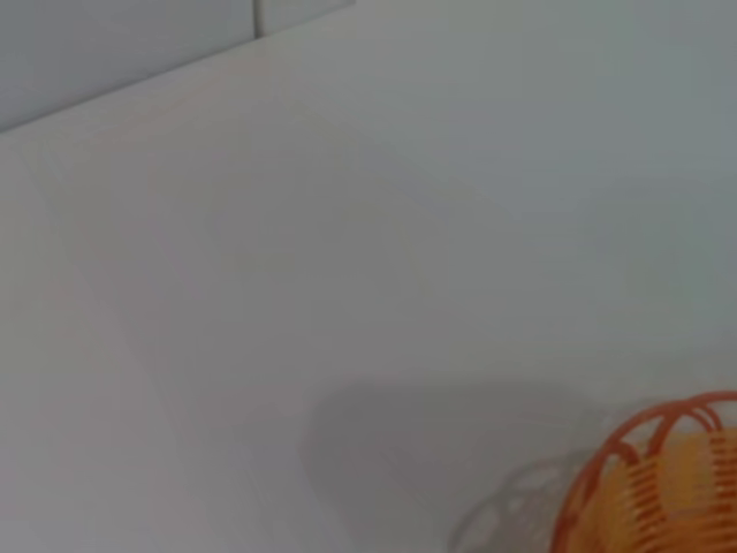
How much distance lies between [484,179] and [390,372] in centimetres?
11.7

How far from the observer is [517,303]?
0.290m

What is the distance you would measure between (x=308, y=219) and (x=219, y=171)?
0.051 m

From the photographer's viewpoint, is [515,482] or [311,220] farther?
[311,220]

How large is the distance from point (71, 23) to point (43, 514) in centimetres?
20.7

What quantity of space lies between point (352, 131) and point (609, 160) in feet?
0.417

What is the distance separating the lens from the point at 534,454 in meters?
0.249

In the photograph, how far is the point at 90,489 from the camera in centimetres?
23.4

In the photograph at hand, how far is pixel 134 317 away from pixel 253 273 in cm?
5.0

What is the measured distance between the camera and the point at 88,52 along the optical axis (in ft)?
1.066

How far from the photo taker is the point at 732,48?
0.412 metres

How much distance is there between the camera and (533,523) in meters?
0.234

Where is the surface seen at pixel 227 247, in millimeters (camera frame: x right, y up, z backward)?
(-57, 14, -300)

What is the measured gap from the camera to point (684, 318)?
29.0 cm

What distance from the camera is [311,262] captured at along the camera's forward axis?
29.8cm

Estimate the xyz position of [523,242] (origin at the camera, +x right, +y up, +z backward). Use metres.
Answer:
(0.072, 0.017, -0.311)

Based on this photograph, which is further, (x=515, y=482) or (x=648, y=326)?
(x=648, y=326)

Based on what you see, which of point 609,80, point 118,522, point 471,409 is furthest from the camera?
point 609,80

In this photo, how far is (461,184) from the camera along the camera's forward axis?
33.1 centimetres

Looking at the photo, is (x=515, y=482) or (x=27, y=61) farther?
(x=27, y=61)

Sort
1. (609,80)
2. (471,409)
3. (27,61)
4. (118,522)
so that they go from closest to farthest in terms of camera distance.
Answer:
(118,522) → (471,409) → (27,61) → (609,80)

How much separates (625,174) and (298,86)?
0.559 feet

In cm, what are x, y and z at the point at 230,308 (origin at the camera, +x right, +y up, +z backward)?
(-5.2, -1.1, -28.1)
